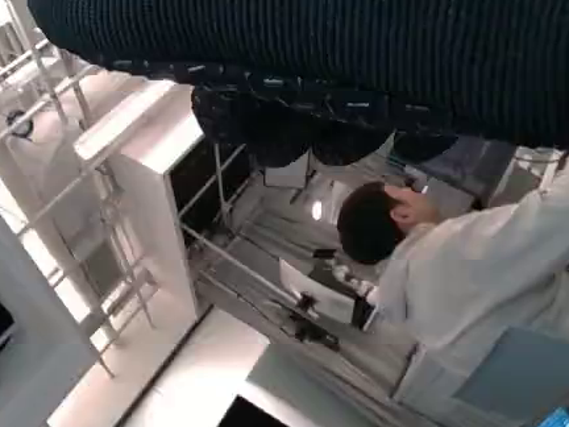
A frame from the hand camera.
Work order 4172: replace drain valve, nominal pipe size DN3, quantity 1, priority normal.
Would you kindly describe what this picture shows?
A tilted view shows a dark-haired person in a pale top leaning over in a cluttered indoor space with white surfaces and metal rails, beneath a large black ribbed object.
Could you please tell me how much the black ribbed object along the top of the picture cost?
I'm sorry, but the price of the black ribbed object can't be told from the photo.
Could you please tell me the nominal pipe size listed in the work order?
The nominal pipe size is DN3.
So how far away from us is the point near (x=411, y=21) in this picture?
About 2.6 inches from the camera.
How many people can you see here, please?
I can see one person.
